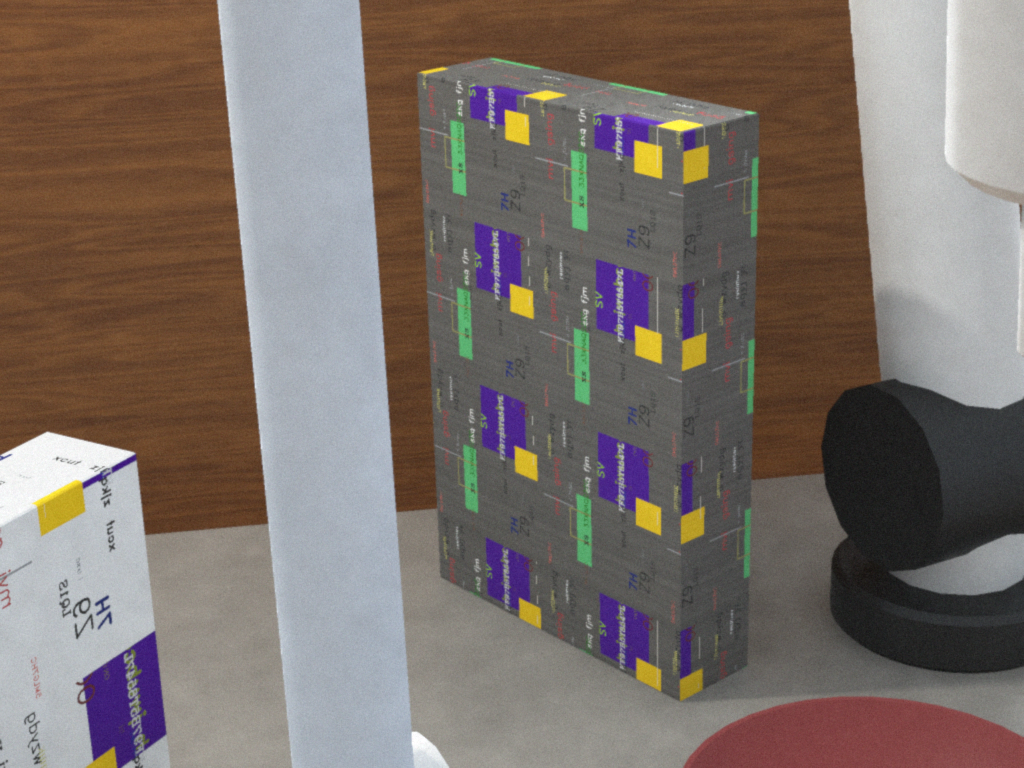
**Depth to the box at (594, 360), please.
[1] 484 millimetres
[2] 1985 millimetres
[3] 239 millimetres
[4] 980 millimetres**
4

**Depth to the spot at pixel (107, 511), please.
[1] 1268 millimetres
[2] 856 millimetres**
2

**Depth to the spot at pixel (985, 658), please.
[1] 1987 millimetres
[2] 1014 millimetres**
2

**Depth to the spot at pixel (892, 598), please.
[1] 1030 millimetres
[2] 1490 millimetres
[3] 712 millimetres
[4] 492 millimetres**
1

**Depth to the spot at pixel (734, 635), please.
[1] 468 millimetres
[2] 1019 millimetres
[3] 215 millimetres
[4] 99 millimetres**
2

**Depth to the spot at pixel (795, 574), please.
[1] 552 millimetres
[2] 1135 millimetres
[3] 2331 millimetres**
2

**What's the camera depth reading for the spot at pixel (527, 537)?
[1] 2156 millimetres
[2] 1065 millimetres
[3] 4365 millimetres
[4] 526 millimetres**
2

**Is the spot at pixel (869, 452) less than 400 millimetres away from where the picture was taken?
[1] No
[2] Yes**
1

